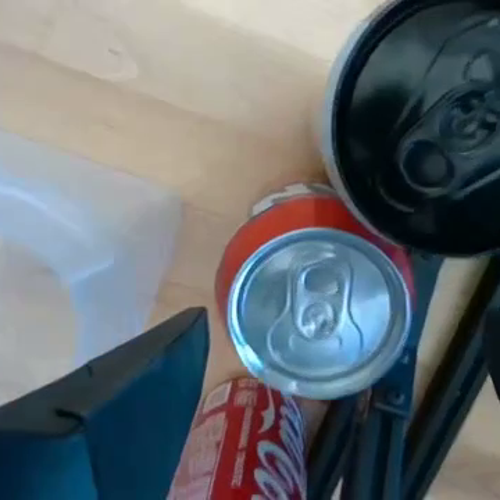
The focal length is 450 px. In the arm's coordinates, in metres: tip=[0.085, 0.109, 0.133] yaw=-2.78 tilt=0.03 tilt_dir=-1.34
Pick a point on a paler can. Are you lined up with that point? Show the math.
Paler can: at (315, 277)
Spot straight below the gripper: (348, 285)
Offset right in the image ~ -0.010 m
Offset up in the image ~ 0.003 m
Image right, in the arm's axes = (cos(yaw), sin(yaw)) = (cos(-2.78), sin(-2.78)) = (-0.935, -0.354)
Image up, in the arm's axes = (-sin(yaw), cos(yaw)) = (0.354, -0.935)
Move = offset right * image right + offset up * image up = -0.010 * (-0.935, -0.354) + 0.003 * (0.354, -0.935) = (0.010, 0.001) m
Target = tip + move = (0.085, 0.109) + (0.010, 0.001) = (0.095, 0.110) m
Length of the move = sqrt(0.010**2 + 0.001**2) = 0.010 m
Lined up (within 0.02 m)? 0.010 < 0.02, so yes
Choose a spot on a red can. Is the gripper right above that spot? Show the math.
Red can: at (240, 464)
Spot straight below the gripper: (348, 285)
Offset right in the image ~ -0.044 m
Offset up in the image ~ -0.104 m
Image right, in the arm's axes = (cos(yaw), sin(yaw)) = (cos(-2.78), sin(-2.78)) = (-0.935, -0.354)
Image up, in the arm's axes = (-sin(yaw), cos(yaw)) = (0.354, -0.935)
Move = offset right * image right + offset up * image up = -0.044 * (-0.935, -0.354) + (-0.104) * (0.354, -0.935) = (0.004, 0.113) m
Target = tip + move = (0.085, 0.109) + (0.004, 0.113) = (0.089, 0.222) m
Length of the move = sqrt(0.004**2 + 0.113**2) = 0.113 m
Lined up (within 0.02 m)? 0.113 >= 0.02, so no
